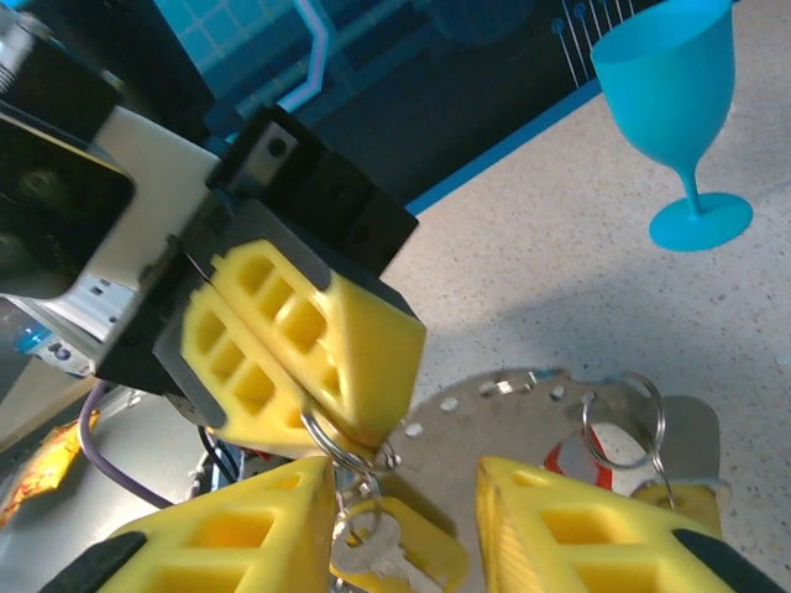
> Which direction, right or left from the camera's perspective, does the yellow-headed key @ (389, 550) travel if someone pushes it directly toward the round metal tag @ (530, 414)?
right
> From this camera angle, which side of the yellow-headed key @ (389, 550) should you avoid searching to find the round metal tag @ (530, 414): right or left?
left
